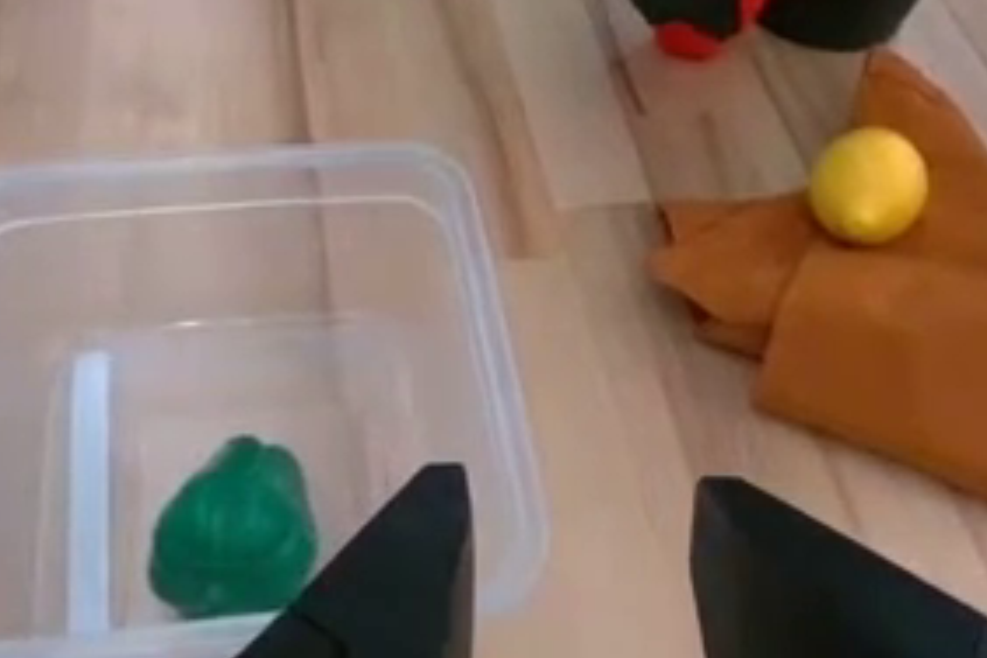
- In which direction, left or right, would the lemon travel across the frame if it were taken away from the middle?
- Right
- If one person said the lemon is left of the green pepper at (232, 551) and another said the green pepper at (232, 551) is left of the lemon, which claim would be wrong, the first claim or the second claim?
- The first claim
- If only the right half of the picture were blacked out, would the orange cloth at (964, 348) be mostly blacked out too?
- Yes
